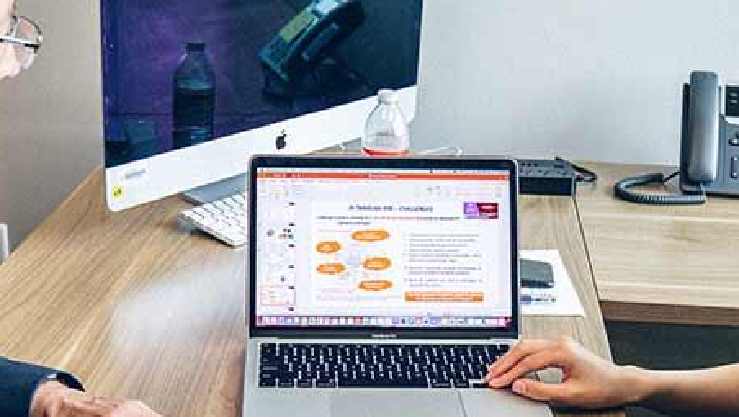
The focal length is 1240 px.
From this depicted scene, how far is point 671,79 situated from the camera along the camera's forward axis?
2.25 meters

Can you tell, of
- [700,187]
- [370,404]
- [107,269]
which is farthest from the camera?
[700,187]

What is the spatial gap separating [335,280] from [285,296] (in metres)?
0.06

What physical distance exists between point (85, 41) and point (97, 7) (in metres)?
0.07

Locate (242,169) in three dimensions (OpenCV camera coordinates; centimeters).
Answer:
(-19, -6, 189)

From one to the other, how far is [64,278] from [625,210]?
92 cm

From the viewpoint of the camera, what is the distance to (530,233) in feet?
6.17

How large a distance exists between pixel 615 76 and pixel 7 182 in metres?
1.18

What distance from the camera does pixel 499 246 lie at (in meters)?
1.45

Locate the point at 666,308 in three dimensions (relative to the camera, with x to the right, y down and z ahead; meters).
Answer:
(0.41, 0.14, 1.73)

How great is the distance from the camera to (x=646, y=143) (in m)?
2.29

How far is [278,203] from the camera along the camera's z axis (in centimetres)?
145

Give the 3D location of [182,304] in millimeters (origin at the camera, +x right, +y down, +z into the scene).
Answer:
(-242, 125, 1592)

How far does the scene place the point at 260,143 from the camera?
1.87 meters

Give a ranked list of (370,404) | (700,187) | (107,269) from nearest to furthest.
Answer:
(370,404), (107,269), (700,187)

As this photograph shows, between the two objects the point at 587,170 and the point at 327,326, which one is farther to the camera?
the point at 587,170

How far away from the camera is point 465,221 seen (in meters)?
1.45

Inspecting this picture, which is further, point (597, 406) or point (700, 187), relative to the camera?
point (700, 187)

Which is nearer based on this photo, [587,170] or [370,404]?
[370,404]

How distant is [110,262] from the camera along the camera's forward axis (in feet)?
5.65

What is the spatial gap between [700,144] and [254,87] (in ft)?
2.49

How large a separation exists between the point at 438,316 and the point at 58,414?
0.45m

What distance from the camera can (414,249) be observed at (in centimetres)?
145
